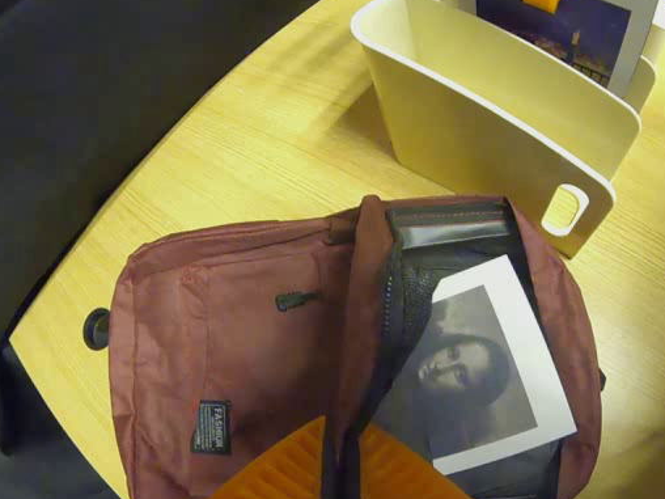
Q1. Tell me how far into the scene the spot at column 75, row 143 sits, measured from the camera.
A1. About 39.1 cm.

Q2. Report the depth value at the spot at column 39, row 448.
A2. About 38.0 cm.

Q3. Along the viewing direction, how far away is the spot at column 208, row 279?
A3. About 34.6 cm.

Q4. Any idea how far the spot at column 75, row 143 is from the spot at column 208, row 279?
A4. About 25.0 cm.

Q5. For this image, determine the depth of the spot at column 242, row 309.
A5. About 33.8 cm.

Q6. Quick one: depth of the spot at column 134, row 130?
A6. About 46.4 cm.

